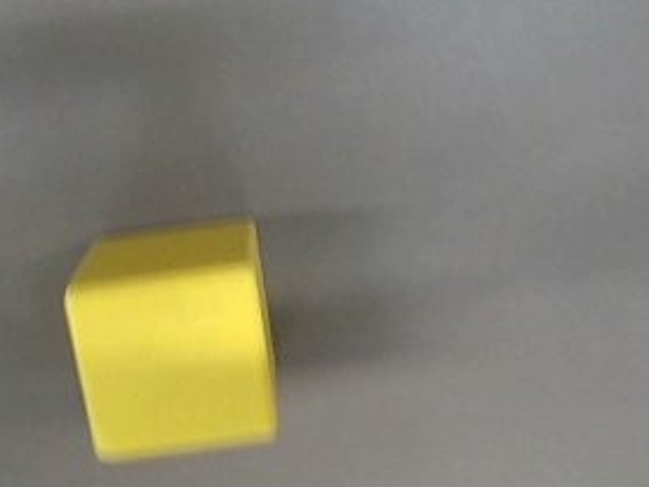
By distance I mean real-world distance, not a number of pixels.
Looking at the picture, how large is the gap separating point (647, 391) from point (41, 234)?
0.199 m

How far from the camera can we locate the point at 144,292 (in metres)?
0.233

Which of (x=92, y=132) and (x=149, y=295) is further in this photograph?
(x=92, y=132)

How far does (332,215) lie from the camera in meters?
0.277

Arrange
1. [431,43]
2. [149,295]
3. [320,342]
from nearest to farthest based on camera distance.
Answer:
[149,295] < [431,43] < [320,342]

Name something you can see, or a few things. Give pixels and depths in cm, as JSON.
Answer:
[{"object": "block", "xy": [175, 337], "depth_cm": 23.6}]

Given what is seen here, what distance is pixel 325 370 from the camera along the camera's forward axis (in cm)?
29.1

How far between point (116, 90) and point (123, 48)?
0.013 meters

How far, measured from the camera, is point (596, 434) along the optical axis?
0.302m

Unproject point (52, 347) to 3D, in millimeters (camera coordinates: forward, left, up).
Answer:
(285, 85, -32)

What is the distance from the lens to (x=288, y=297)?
0.932ft

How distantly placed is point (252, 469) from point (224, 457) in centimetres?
1.0

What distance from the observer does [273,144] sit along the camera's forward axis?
27.0cm

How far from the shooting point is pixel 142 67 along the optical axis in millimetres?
261

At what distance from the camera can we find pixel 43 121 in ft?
0.867

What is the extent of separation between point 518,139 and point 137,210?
116 millimetres

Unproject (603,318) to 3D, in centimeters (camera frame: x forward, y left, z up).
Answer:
(29.1, -8.8, -2.4)

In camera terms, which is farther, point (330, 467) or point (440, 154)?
point (330, 467)
